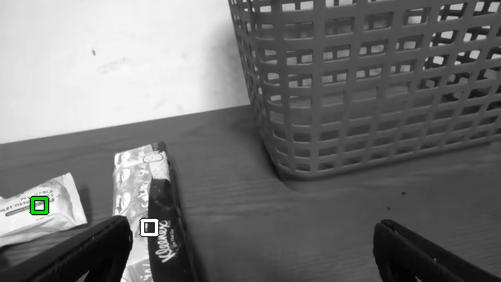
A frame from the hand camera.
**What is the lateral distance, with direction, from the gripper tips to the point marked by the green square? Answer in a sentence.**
Measured sideways from the fingers, the position of the point marked by the green square is 262 mm left.

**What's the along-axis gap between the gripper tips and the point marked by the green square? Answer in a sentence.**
The remaining forward travel before the fingers are even with the point marked by the green square is 173 mm.

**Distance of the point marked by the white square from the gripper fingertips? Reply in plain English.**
Distance from the fingertips to the point marked by the white square: 187 mm.

